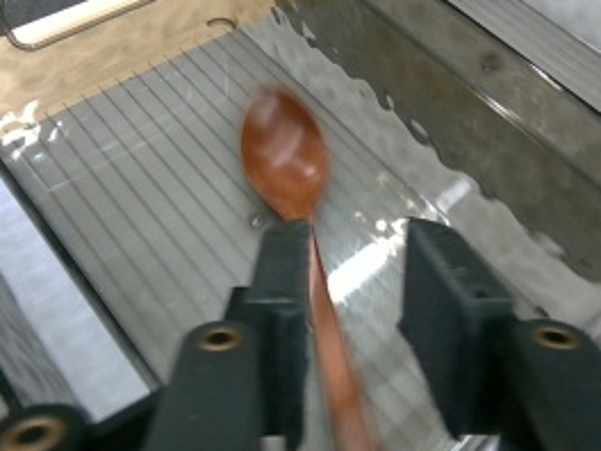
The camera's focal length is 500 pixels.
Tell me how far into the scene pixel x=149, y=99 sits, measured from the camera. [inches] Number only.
10.4
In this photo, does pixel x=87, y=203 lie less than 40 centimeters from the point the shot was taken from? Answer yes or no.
Yes.
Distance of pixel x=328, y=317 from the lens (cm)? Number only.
21.1
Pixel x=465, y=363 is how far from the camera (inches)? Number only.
2.9
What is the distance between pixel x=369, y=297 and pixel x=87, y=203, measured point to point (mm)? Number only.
136
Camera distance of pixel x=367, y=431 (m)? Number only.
0.192
